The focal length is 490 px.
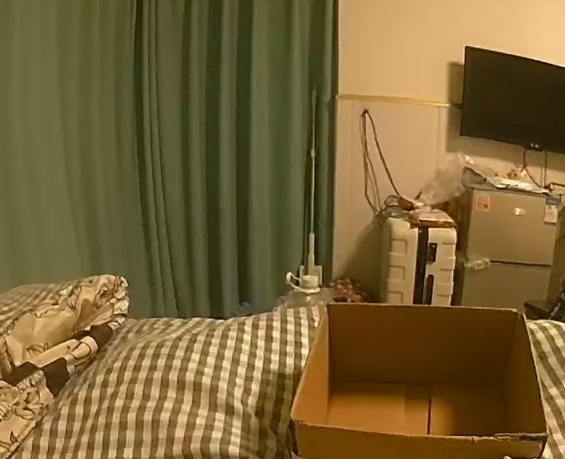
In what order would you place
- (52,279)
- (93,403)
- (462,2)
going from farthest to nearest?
1. (462,2)
2. (52,279)
3. (93,403)

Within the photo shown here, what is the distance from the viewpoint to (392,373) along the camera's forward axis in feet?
1.785

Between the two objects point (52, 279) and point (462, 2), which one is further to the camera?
point (462, 2)

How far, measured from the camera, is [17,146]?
1.312 metres

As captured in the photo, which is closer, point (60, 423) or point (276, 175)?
point (60, 423)

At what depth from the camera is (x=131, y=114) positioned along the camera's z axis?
2.256 metres

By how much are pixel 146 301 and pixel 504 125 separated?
1.914 metres

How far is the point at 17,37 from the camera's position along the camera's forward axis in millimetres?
1262

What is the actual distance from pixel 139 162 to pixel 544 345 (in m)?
2.105

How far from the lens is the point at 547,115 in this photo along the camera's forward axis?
2.064m

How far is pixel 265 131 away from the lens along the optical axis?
232.9cm

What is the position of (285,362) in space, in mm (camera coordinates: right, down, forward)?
(3, 159, 573)

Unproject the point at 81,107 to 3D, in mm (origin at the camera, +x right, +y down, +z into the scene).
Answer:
(-749, -505, 1732)

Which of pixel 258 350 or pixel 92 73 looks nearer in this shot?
pixel 258 350

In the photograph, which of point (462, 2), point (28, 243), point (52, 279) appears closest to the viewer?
point (28, 243)

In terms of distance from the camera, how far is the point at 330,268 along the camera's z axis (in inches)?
94.13

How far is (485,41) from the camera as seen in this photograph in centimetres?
210.3

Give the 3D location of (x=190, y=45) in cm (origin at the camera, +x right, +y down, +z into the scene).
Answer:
(-44.6, -92.2, 226.9)

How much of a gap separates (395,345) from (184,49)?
6.958ft

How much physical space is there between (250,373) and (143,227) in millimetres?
1954

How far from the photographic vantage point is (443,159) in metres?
2.207

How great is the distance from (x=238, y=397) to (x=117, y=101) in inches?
74.24

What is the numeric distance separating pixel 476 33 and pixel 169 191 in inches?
65.27
